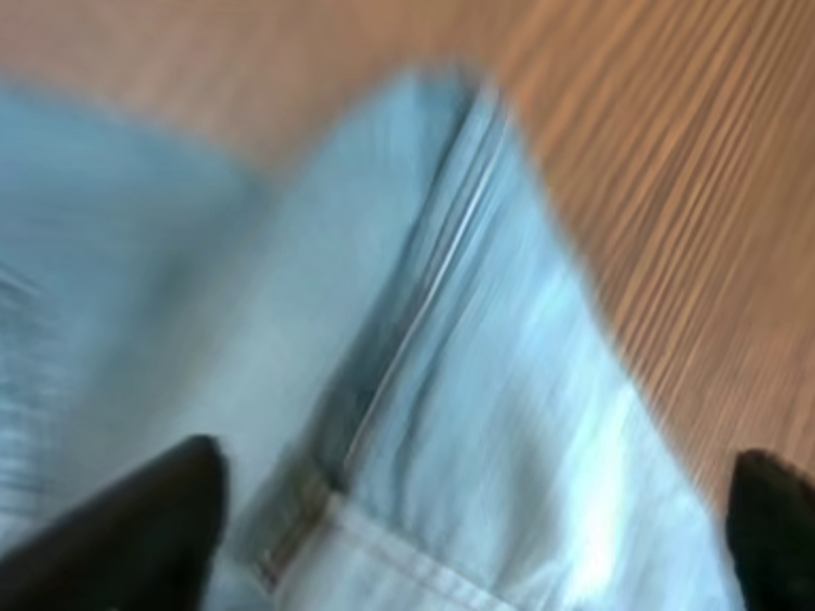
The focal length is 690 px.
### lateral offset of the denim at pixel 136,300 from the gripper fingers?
Left 9.9 centimetres.

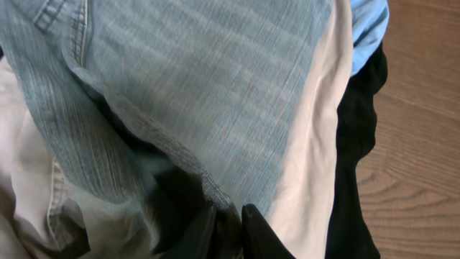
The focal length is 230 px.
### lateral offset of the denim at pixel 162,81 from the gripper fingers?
Left 5.1 centimetres.

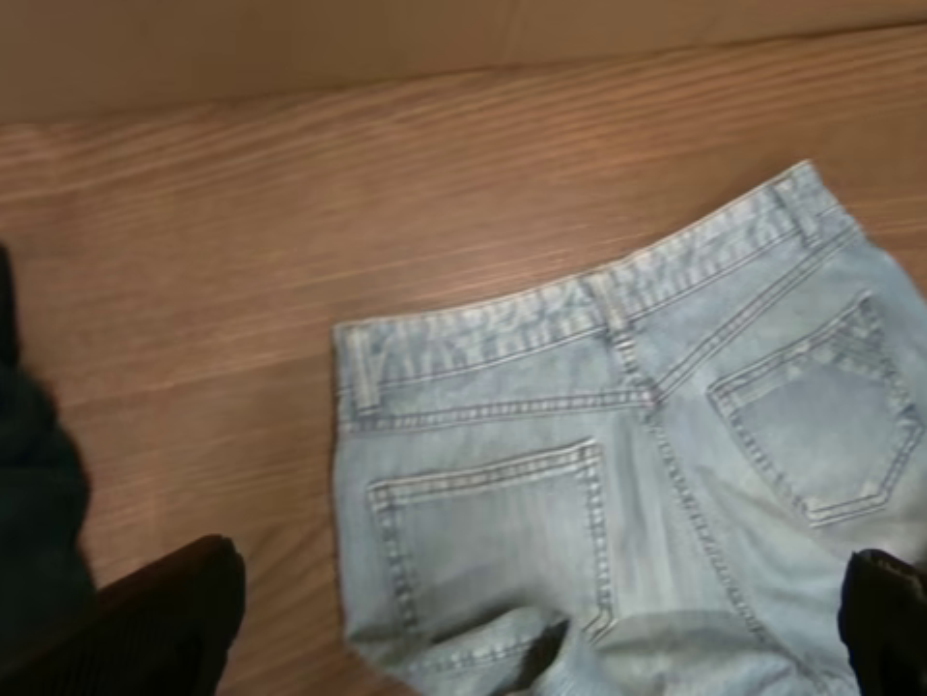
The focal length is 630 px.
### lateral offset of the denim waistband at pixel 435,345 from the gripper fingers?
Left 6.8 centimetres.

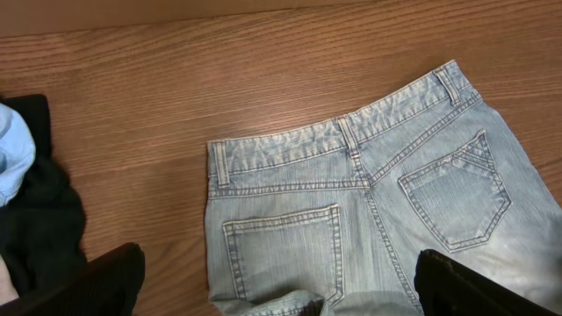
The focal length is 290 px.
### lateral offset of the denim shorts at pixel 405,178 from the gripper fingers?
Right 15.7 centimetres.

